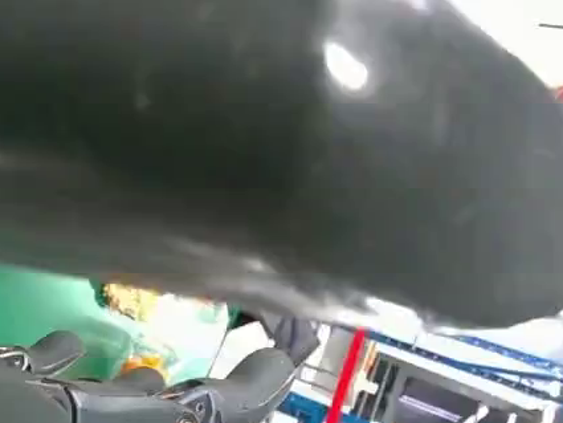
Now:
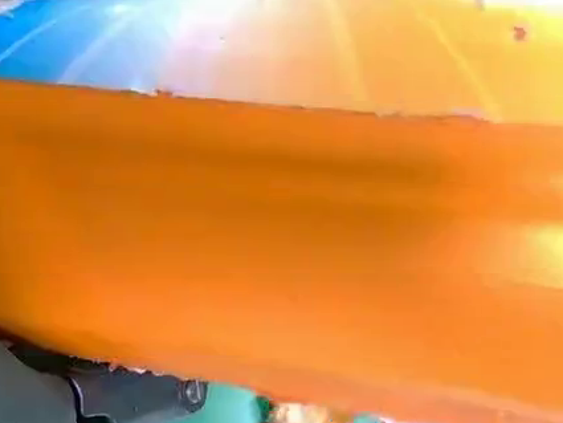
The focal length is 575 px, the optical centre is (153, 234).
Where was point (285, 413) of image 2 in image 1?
[118, 285]
